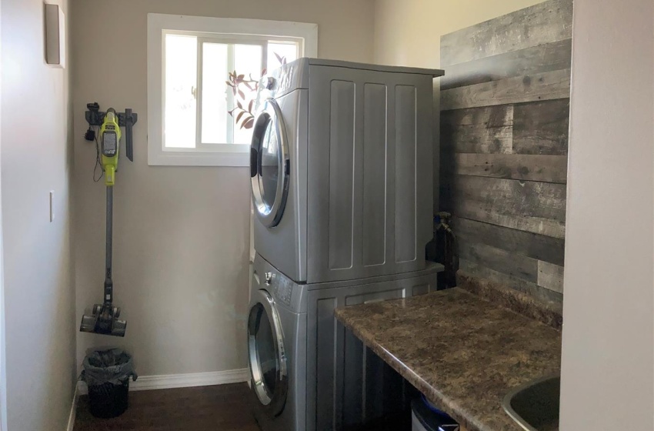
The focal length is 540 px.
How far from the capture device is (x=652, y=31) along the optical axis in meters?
0.60

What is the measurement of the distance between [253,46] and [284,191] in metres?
1.40

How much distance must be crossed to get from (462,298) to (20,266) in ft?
5.09

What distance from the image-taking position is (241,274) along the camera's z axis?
3127 mm

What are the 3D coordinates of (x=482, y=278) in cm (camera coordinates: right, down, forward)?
(62, 26, 219)

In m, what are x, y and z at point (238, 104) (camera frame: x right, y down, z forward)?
(-0.51, -0.64, 3.11)

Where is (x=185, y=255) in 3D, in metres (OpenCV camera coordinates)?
(-0.80, 0.22, 3.04)

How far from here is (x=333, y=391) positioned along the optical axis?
204cm

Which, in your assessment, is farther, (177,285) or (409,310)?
(177,285)

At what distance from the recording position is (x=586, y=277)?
2.30 ft

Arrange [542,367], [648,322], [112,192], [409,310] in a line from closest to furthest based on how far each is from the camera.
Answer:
[648,322] → [542,367] → [409,310] → [112,192]

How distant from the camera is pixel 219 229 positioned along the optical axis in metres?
3.07

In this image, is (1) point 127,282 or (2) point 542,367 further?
(1) point 127,282

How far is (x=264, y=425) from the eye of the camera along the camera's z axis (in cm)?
246

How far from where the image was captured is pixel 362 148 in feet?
6.79

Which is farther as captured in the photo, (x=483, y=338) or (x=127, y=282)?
(x=127, y=282)

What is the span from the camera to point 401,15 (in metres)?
2.83

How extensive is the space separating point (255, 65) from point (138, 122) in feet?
2.42

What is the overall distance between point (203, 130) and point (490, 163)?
168 centimetres

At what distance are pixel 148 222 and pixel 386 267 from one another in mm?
1476

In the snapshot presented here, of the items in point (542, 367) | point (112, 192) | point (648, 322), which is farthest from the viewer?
point (112, 192)

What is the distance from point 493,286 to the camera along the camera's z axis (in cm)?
211

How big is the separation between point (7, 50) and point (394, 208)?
1.38 m
